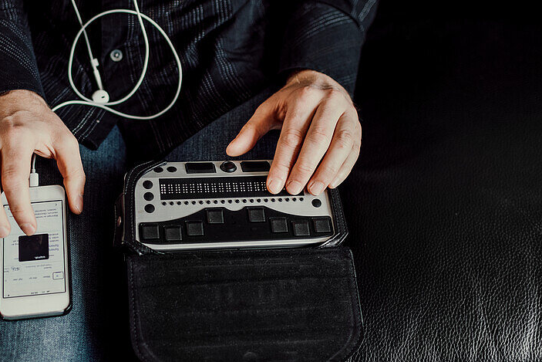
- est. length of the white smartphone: 11.3 centimeters.
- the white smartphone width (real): 5.8 centimeters.
